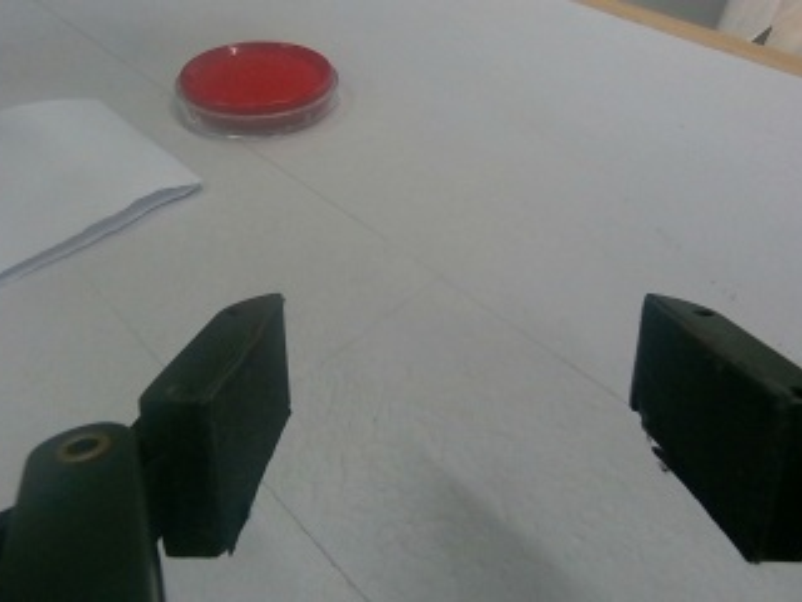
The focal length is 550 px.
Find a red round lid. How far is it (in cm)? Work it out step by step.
Location: (249, 79)
Edge pixels: (179, 79), (334, 79)
Apparent size = 334 - 179 = 155 px
True size ≈ 7.6 cm
Depth = focal length * true size / apparent size = 550 * 7.6 / 155 = 27.0 cm
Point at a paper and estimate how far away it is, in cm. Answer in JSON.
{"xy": [8, 189], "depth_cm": 21.2}
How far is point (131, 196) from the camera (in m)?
0.21
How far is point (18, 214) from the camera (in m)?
0.20
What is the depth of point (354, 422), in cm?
15.6
